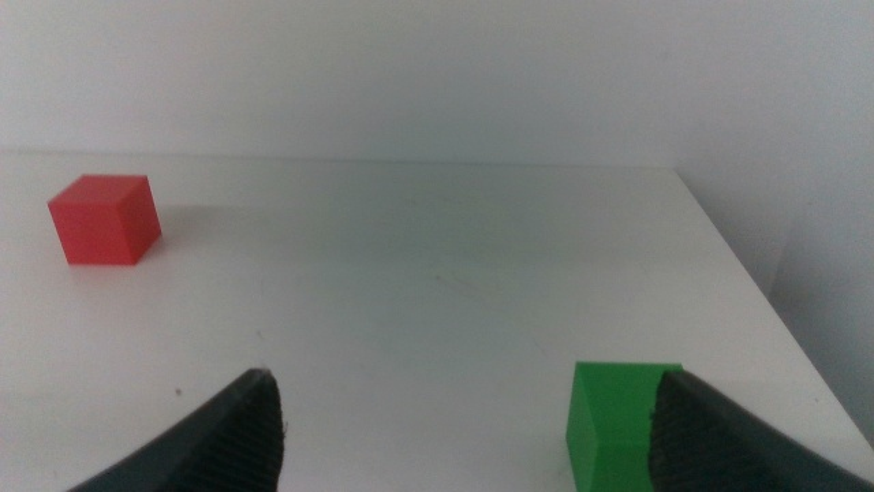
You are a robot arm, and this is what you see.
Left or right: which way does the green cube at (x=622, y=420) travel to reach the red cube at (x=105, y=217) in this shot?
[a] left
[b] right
a
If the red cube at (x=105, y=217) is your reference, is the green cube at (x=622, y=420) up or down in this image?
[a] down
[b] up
a
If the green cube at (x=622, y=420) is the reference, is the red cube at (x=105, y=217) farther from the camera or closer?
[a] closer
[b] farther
b
